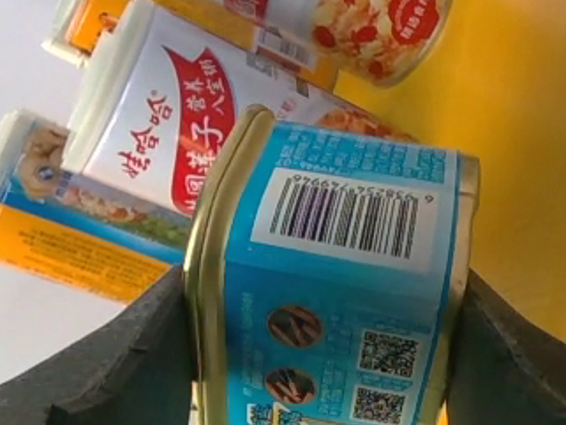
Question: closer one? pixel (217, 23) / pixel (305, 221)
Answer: pixel (305, 221)

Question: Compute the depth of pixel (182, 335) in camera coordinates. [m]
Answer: 0.124

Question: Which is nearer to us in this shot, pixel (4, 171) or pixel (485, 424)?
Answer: pixel (485, 424)

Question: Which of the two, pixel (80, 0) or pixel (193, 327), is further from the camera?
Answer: pixel (80, 0)

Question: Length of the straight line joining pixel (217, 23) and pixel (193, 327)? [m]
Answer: 0.210

